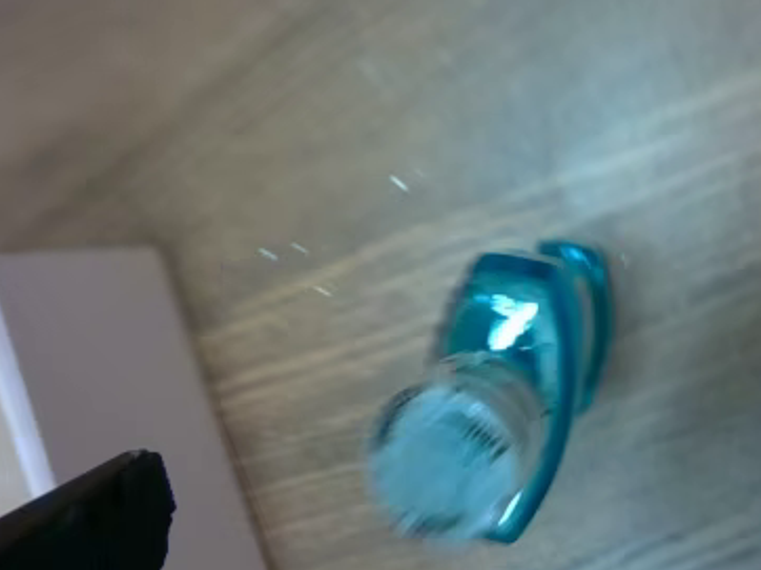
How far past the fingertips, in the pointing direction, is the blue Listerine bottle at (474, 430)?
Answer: 2.9 centimeters
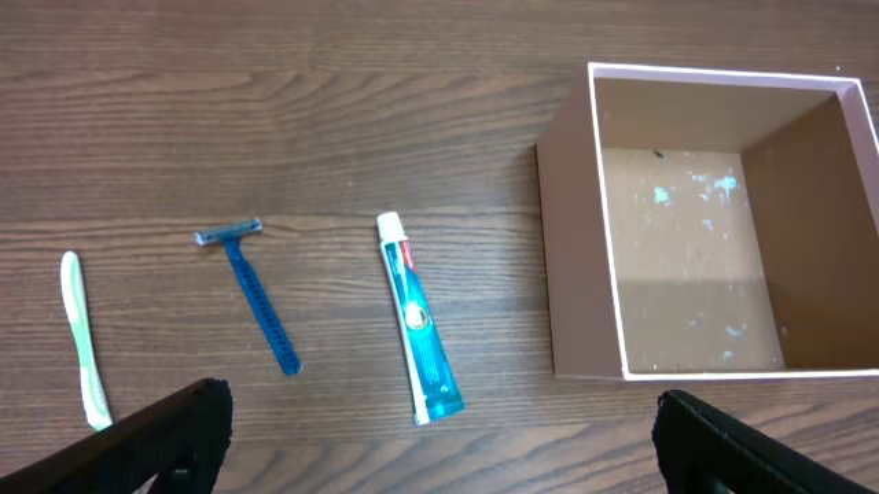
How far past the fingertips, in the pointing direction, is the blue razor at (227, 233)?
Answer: 20.5 centimeters
